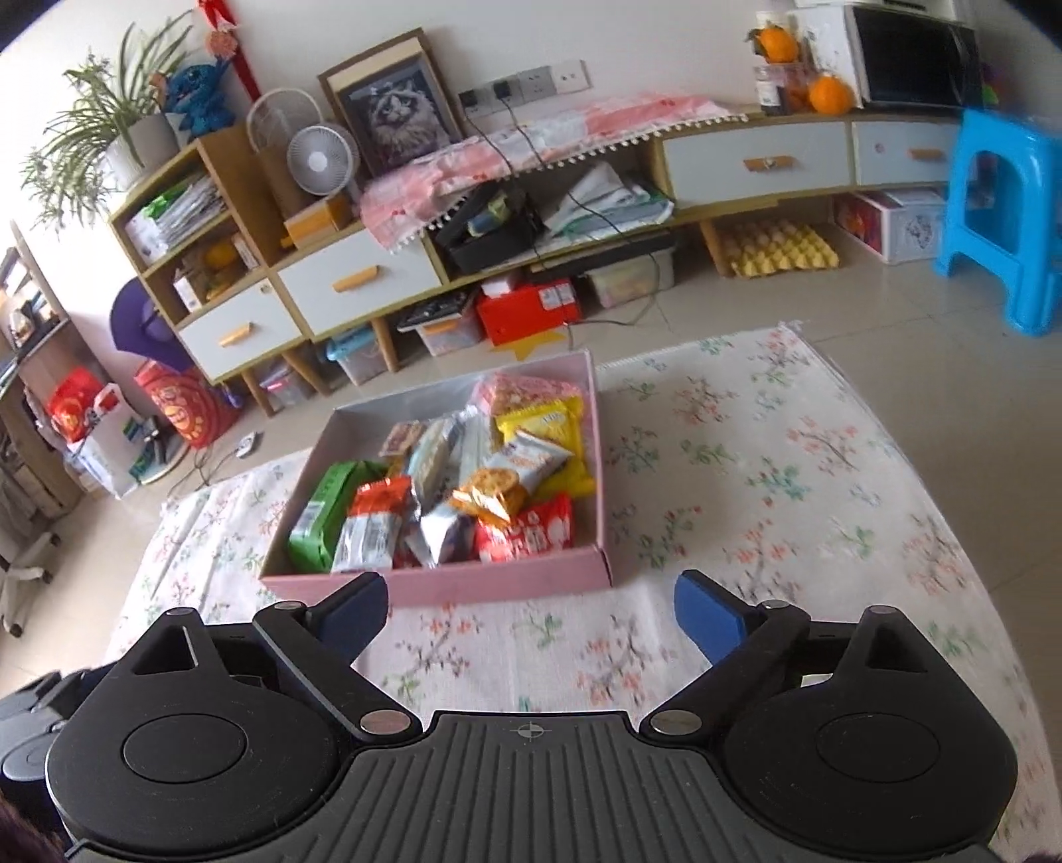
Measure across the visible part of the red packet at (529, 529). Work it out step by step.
Physical size: about 6.1 cm
Opposite edges: (475, 542), (573, 519)
Size in the image = sqrt((573 - 475)^2 + (542 - 519)^2) = 101 px
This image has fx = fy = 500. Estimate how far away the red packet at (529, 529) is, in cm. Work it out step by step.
Distance from the camera = focal length * physical size / size in the image = 500 * 6.1 / 101 = 30.2 cm
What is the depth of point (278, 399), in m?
1.324
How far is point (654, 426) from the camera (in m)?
0.373
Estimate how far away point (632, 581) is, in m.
0.287
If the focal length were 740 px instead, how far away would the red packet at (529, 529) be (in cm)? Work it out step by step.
Distance from the camera = focal length * physical size / size in the image = 740 * 6.1 / 101 = 44.7 cm
